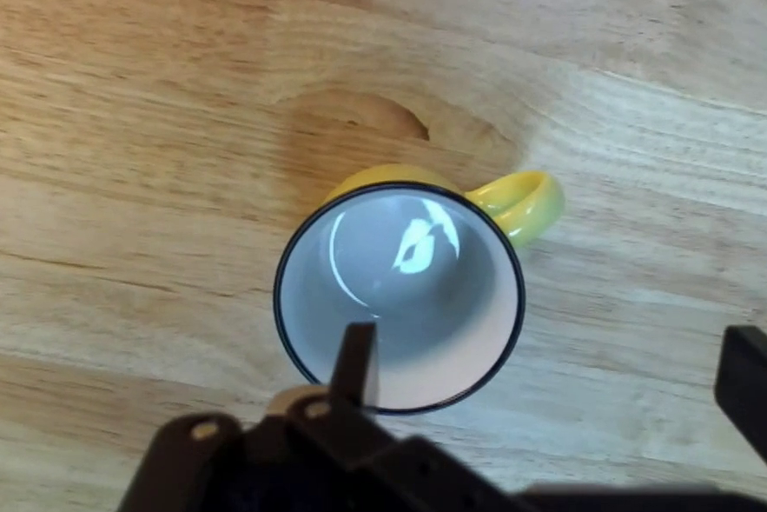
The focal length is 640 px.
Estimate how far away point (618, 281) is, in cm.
34.0
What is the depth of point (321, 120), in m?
0.304
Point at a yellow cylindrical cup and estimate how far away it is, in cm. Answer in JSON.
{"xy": [400, 276], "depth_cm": 31.8}
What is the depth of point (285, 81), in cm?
29.8
